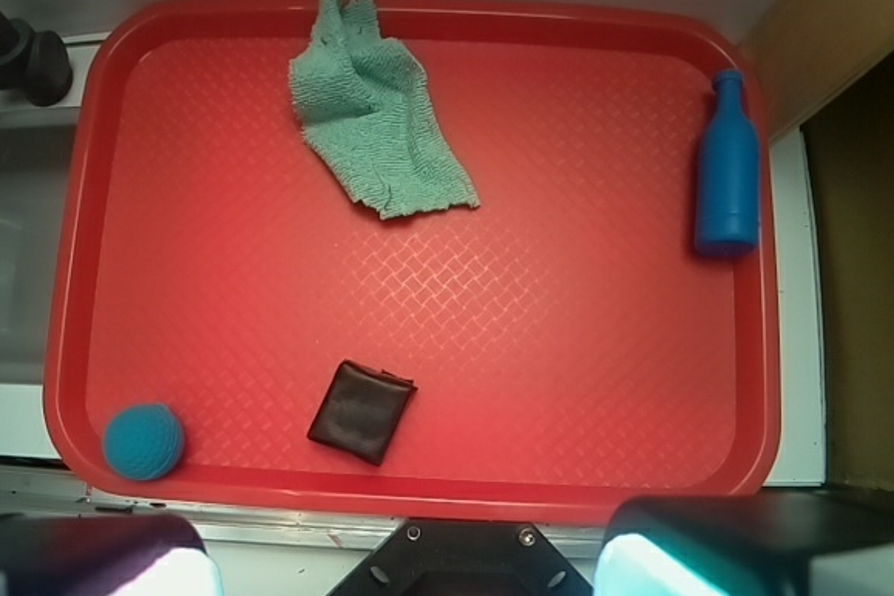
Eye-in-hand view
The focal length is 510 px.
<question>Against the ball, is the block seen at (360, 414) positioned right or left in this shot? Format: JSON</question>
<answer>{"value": "right"}</answer>
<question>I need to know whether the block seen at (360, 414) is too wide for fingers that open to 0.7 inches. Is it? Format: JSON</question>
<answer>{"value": true}</answer>
